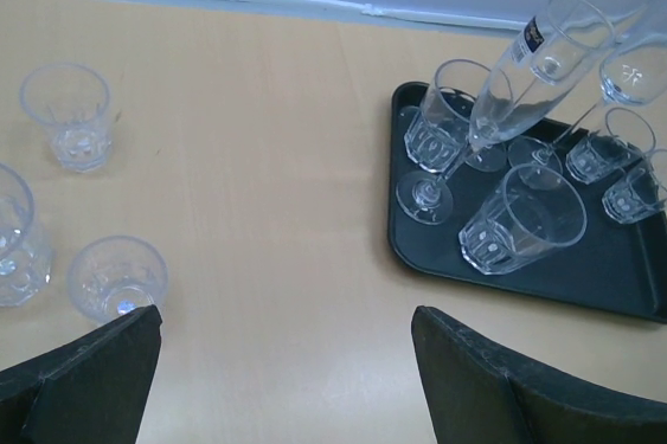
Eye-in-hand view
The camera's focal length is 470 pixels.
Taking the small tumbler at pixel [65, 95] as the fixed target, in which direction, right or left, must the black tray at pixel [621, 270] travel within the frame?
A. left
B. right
A
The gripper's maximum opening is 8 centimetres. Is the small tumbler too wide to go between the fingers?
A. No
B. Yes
A
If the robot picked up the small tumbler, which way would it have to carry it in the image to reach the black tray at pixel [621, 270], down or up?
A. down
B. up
A
